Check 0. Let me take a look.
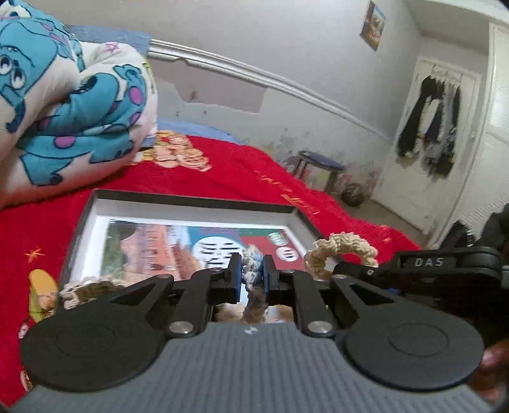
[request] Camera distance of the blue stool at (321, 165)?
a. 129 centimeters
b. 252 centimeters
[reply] a
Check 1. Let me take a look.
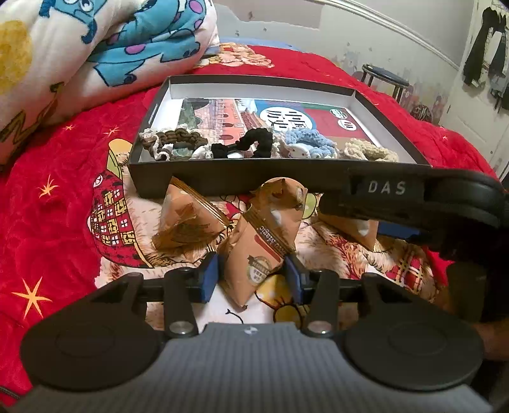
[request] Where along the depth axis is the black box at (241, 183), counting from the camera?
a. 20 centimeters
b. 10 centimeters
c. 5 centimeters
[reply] a
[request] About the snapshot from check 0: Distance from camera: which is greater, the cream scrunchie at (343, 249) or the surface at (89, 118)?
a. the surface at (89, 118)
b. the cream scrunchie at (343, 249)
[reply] a
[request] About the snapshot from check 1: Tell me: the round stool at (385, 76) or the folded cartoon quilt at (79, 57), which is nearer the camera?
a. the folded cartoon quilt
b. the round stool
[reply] a
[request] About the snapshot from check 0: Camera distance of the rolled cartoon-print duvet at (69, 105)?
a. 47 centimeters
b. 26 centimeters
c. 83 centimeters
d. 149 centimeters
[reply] b
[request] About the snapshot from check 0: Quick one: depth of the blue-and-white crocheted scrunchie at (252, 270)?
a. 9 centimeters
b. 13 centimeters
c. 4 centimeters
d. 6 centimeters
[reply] b
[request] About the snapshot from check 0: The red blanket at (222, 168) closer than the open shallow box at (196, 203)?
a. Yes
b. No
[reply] b
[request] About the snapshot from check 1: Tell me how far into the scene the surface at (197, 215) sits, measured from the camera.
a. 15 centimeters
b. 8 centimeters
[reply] a
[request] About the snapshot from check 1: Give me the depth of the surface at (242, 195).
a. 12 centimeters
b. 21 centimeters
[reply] b
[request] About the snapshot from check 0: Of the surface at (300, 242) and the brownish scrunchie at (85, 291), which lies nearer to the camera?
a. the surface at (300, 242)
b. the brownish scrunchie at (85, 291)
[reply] b
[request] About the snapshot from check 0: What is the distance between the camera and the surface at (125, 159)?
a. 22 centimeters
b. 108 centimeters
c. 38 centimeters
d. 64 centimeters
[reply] c
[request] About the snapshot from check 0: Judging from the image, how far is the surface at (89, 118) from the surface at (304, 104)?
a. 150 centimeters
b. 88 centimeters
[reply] a
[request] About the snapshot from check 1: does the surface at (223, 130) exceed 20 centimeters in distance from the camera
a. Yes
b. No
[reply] a
